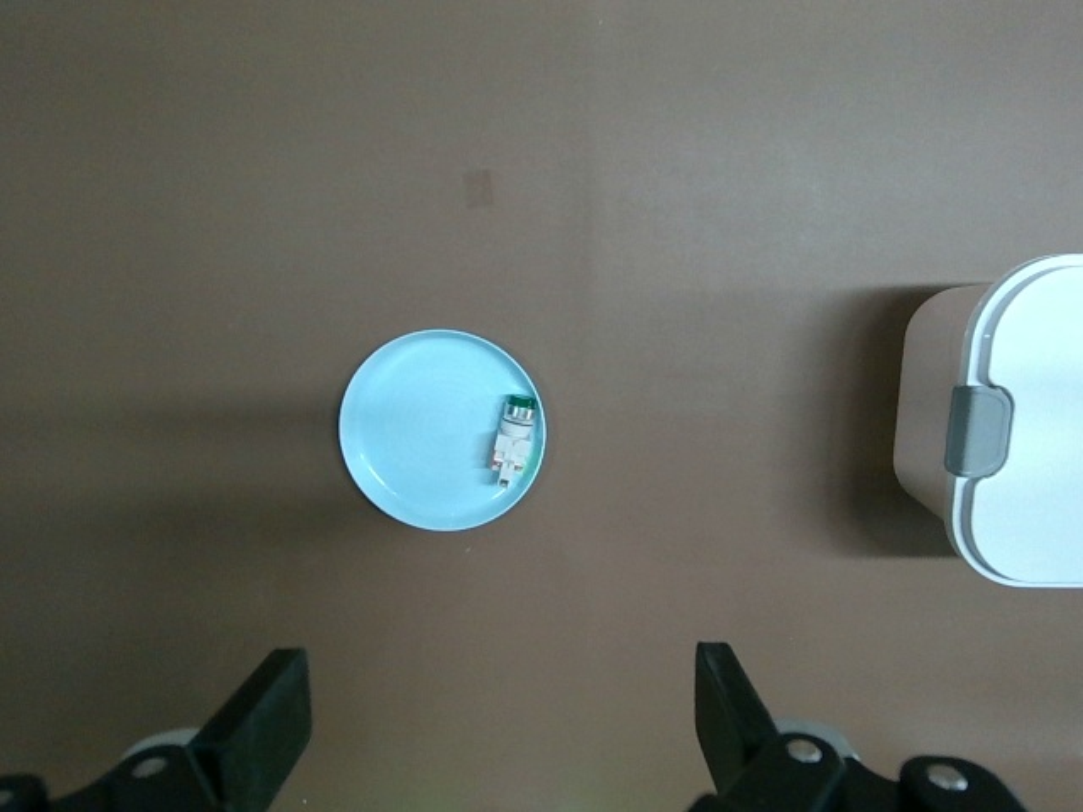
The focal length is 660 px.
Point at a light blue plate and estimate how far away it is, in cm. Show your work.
Pixel: (418, 418)
Endpoints: (340, 430), (544, 430)
Size in the image = 544 − 340 = 204 px
True size ≈ 18.4 cm
Distance from the camera = focal length × true size / size in the image = 660 × 18.4 / 204 = 59.5 cm
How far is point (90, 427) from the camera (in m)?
0.60
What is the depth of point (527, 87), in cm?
54.7
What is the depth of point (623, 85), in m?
0.55
